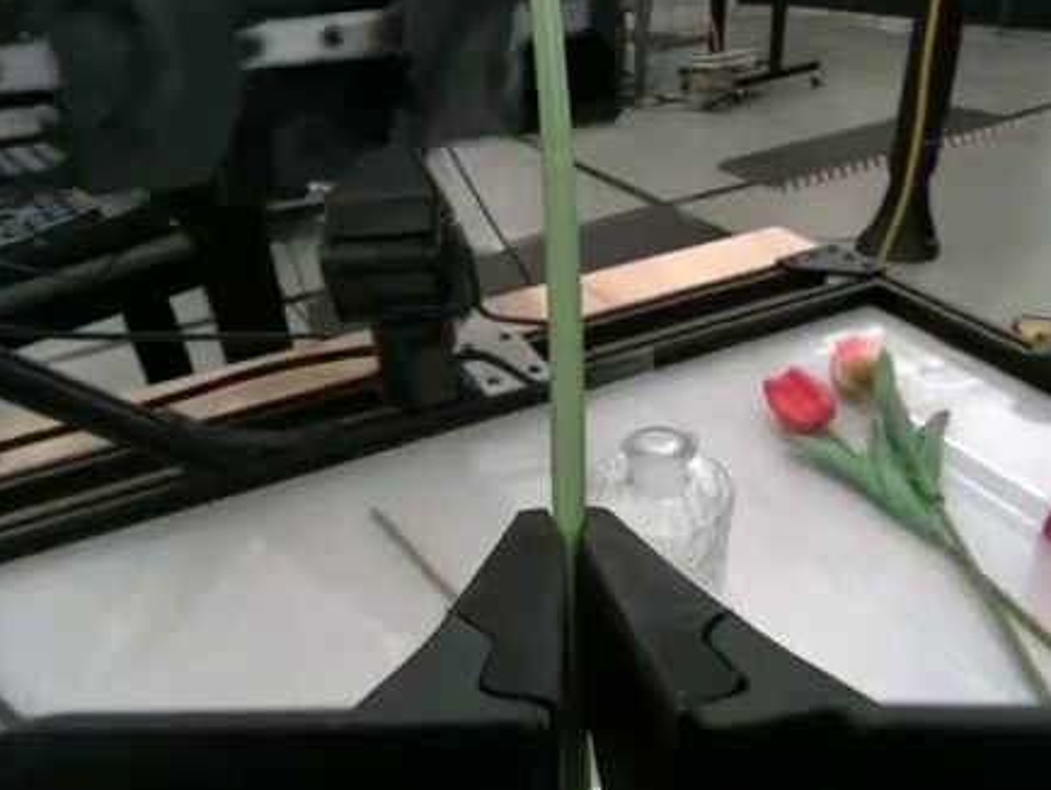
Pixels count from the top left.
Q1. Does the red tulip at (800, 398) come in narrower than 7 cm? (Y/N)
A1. Y

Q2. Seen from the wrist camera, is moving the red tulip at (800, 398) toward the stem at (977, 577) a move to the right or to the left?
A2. right

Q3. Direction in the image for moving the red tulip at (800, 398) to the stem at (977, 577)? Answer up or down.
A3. down

